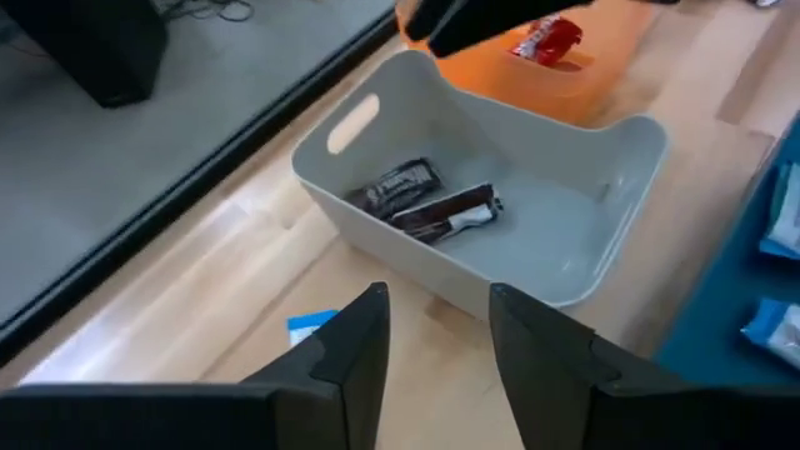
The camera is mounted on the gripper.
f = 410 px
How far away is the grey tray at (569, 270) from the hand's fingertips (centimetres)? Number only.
18.6
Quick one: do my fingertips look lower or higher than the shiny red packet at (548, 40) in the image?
Lower.
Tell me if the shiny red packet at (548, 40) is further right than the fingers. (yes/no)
Yes.
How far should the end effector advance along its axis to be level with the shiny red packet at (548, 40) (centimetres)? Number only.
28.6
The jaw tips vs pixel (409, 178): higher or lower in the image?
Lower.
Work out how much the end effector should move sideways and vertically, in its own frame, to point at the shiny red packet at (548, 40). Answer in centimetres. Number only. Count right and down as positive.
11.4, -9.0
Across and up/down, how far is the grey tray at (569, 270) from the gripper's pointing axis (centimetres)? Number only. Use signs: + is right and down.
9.9, 6.2
